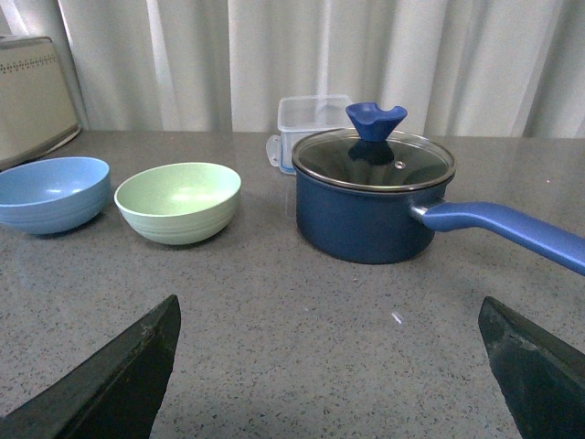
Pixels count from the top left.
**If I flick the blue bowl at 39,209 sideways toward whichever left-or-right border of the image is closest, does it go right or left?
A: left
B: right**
A

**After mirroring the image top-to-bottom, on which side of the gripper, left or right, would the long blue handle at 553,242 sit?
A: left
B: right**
B

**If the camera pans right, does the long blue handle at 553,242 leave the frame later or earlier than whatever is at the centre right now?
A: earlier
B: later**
B

